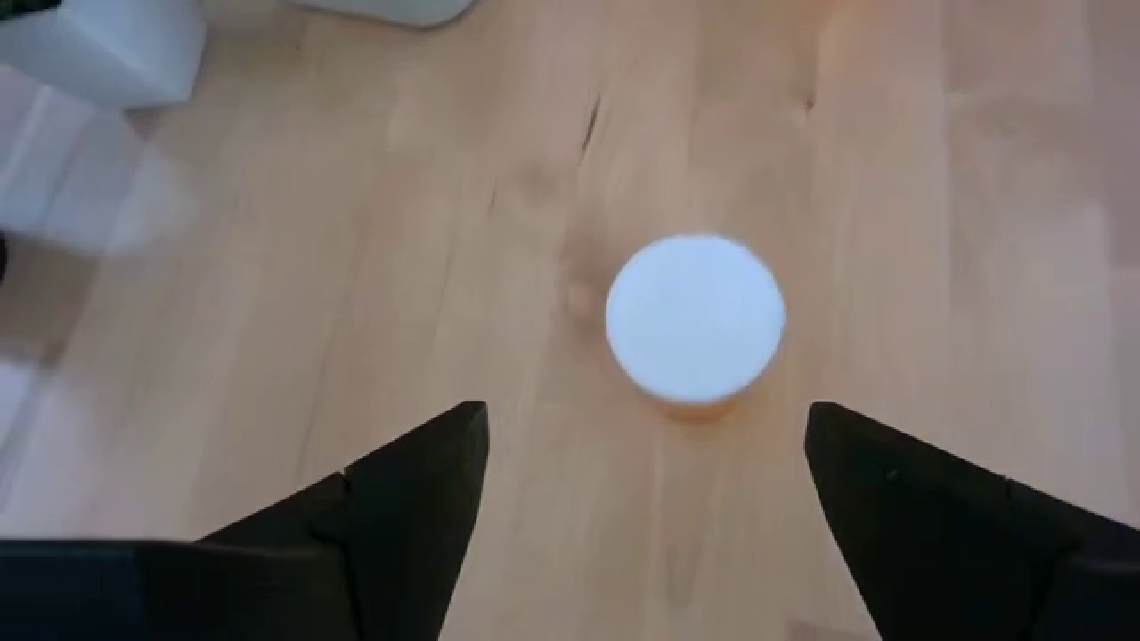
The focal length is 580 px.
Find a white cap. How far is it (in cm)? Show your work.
Location: (695, 305)
Opposite edges: (606, 319), (784, 319)
Span in pixels = 784 - 606 = 178 px
Real span ~ 4.2 cm
Depth = focal length * real span / span in pixels = 580 * 4.2 / 178 = 13.7 cm
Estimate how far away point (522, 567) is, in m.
0.190
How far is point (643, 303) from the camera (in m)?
0.142
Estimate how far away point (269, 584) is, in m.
0.048
